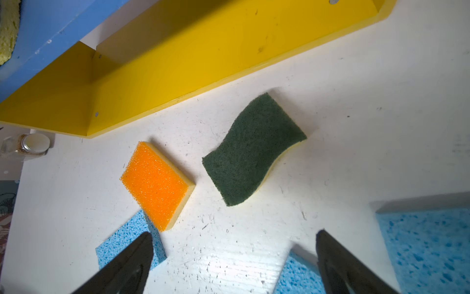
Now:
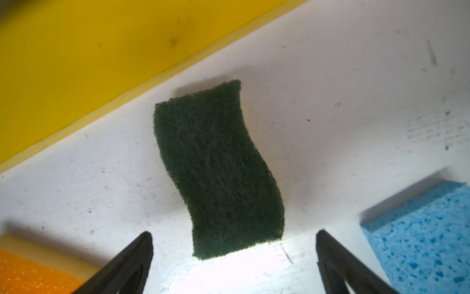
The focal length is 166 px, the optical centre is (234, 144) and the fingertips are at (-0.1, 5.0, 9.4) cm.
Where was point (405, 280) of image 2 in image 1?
[405, 266]
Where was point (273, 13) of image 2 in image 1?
[336, 34]
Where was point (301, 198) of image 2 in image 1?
[325, 174]
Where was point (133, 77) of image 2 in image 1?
[231, 69]
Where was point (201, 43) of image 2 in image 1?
[278, 51]
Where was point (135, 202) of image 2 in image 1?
[212, 144]
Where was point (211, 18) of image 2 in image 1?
[288, 36]
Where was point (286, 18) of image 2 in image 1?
[347, 39]
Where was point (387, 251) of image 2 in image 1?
[391, 235]
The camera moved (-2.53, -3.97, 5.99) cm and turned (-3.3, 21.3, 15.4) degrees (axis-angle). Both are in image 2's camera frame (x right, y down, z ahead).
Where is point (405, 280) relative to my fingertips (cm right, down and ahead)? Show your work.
Same point in image 1: (405, 266)
Lens distortion: small
Without the rotation = (405, 266) rotated by (3.3, -21.3, -15.4) degrees = (324, 195)
Parallax in y = 195 − 280 = -85 px
Pixels from centre = 195 − 144 = 51 px
Depth = (focal length × move down − pixels from centre × move ahead) / parallax = (166 × (-3.97) − 51 × 5.99) / (-85) = (-659.02 − 305.49) / (-85) = -964.51 / (-85) = 11.3 cm
Right of the camera ≈ 11.8 cm
Down from the camera ≈ 8.8 cm
Offset = (right, down, depth) − fingertips = (11.8, 8.8, 11.3) − (-0.1, 5.0, 9.4) = (11.9, 3.8, 1.9) cm
Between the fingers? no
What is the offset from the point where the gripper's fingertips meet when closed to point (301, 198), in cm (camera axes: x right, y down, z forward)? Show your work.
Same point in image 1: (325, 174)
Lens distortion: small
Without the rotation = (325, 174) rotated by (3.3, -21.3, -15.4) degrees = (259, 147)
Parallax in y = 147 − 198 = -51 px
Pixels from centre = 147 − 144 = 3 px
Depth = (focal length × move down − pixels from centre × move ahead) / parallax = (166 × (-3.97) − 3 × 5.99) / (-51) = (-659.02 − 17.97) / (-51) = -676.99 / (-51) = 13.3 cm
Right of the camera ≈ 5.4 cm
Down from the camera ≈ 4.1 cm
Offset = (right, down, depth) − fingertips = (5.4, 4.1, 13.3) − (-0.1, 5.0, 9.4) = (5.5, -0.9, 3.9) cm
Between the fingers? no
